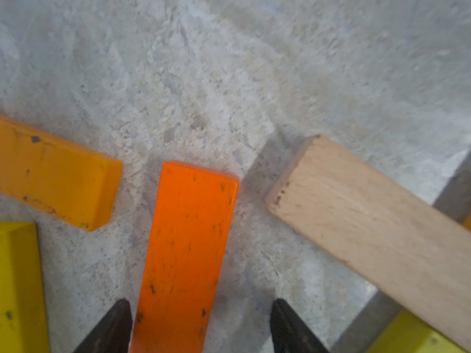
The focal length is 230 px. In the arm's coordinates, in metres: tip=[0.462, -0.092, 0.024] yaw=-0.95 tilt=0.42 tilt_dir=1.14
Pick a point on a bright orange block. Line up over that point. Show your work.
Bright orange block: at (196, 197)
Spot straight below the gripper: (202, 307)
Gap right in the picture ≈ -0.001 m
Gap up in the picture ≈ 0.044 m
Picture right, in the arm's axes = (cos(yaw), sin(yaw)) = (cos(-0.95), sin(-0.95)) = (0.582, -0.813)
Picture up, in the arm's axes = (-sin(yaw), cos(yaw)) = (0.813, 0.582)
Move = gap right × picture right + gap up × picture up = -0.001 × (0.582, -0.813) + 0.044 × (0.813, 0.582) = (0.035, 0.026) m
New position = tip + move = (0.462, -0.092) + (0.035, 0.026) = (0.497, -0.066) m
Length of the move = √(0.035² + 0.026²) = 0.044 m
Lined up before the move (within 0.02 m)? 0.044 ≥ 0.02, so no
